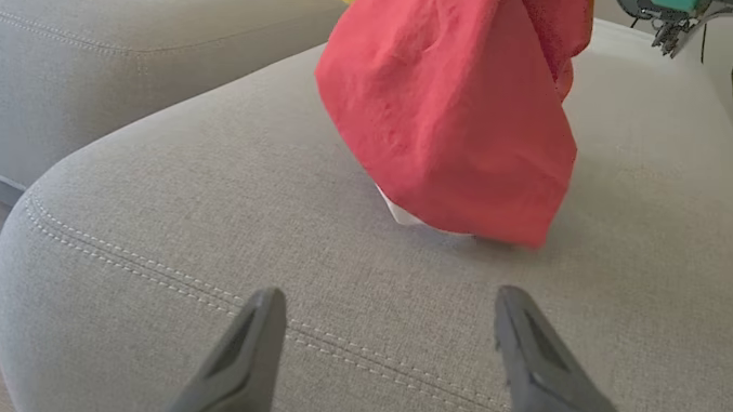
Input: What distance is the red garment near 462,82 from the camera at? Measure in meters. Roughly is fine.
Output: 0.26 meters
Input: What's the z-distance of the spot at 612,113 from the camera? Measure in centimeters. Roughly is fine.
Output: 53 centimeters
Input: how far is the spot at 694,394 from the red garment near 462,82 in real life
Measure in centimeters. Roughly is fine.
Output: 19 centimeters
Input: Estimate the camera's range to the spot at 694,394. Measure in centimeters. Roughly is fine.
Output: 24 centimeters
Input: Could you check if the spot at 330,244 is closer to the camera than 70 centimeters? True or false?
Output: True
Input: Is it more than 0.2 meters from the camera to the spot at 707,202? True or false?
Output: True
